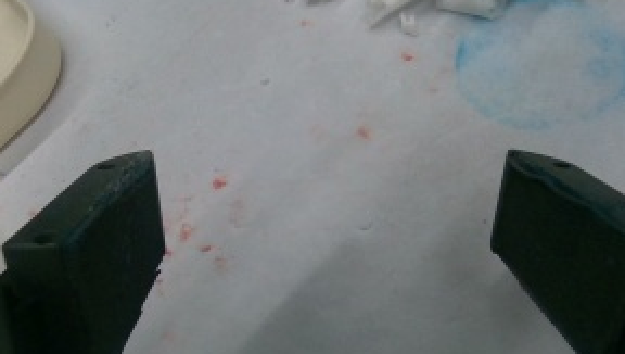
Is it the case that the point at (207,79) is closer to the camera than the point at (606,174)? Reply YES or NO.
NO

Between the point at (289,181) and the point at (122,318), which is further from where the shot was taken?
point at (289,181)

Would you say the point at (211,190) or the point at (259,322) is farther from the camera?
point at (211,190)

Estimate how far the point at (259,322) lies from the point at (289,181) in the physical scene. [inches]
1.6

